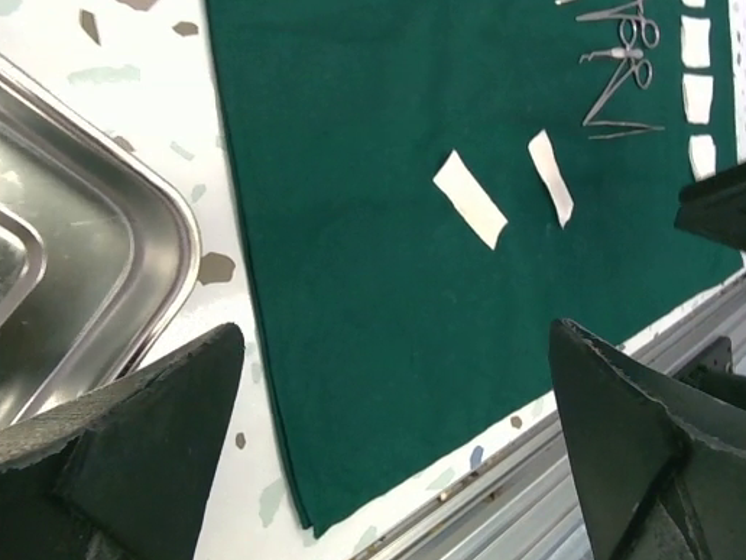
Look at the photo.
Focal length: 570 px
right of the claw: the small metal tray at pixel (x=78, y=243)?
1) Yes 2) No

2

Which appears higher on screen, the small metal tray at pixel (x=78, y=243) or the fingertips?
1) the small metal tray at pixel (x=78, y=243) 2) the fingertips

1

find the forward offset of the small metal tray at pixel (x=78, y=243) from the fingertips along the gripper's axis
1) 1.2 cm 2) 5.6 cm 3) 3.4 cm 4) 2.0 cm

2

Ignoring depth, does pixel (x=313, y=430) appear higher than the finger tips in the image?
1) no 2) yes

1

